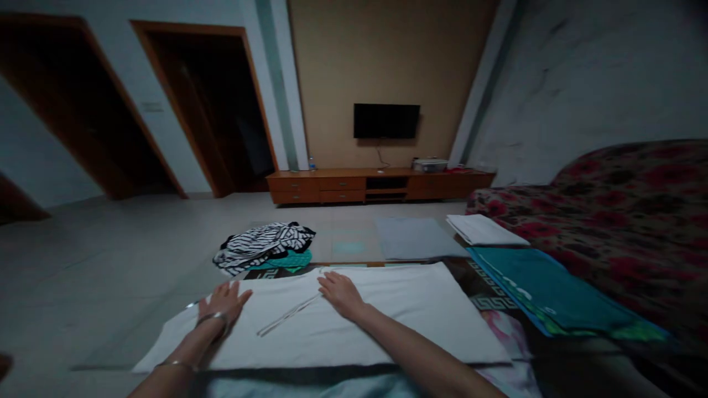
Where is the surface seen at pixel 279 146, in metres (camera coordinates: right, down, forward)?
(-0.893, -0.884, 1.984)

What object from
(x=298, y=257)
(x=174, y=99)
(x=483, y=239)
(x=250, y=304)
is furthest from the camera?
(x=174, y=99)

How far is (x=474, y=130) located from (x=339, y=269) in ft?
8.202

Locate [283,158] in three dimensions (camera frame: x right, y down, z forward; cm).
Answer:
(-87.7, -73.3, 206.6)

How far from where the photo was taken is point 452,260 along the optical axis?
867 millimetres

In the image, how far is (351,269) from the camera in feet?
1.795

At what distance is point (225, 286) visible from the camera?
48.1cm

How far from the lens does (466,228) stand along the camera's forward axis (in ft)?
2.500

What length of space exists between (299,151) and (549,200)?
2.280m

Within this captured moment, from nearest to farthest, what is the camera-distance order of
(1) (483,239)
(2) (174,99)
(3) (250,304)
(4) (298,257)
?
(3) (250,304)
(4) (298,257)
(1) (483,239)
(2) (174,99)

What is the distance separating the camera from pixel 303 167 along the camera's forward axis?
2.138 meters

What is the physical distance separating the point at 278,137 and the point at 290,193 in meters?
0.832

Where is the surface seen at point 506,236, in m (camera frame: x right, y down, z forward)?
(0.595, 0.166, 0.686)

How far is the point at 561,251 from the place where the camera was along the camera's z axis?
0.729 m

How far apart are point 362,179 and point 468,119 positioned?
1.584 metres

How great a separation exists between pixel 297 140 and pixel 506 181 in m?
2.361

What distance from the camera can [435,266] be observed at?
0.554m

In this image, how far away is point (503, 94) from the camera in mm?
1680

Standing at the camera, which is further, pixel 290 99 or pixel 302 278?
pixel 290 99

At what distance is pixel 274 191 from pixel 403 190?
4.758 feet

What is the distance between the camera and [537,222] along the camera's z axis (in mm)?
920

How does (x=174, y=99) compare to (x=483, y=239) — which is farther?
(x=174, y=99)
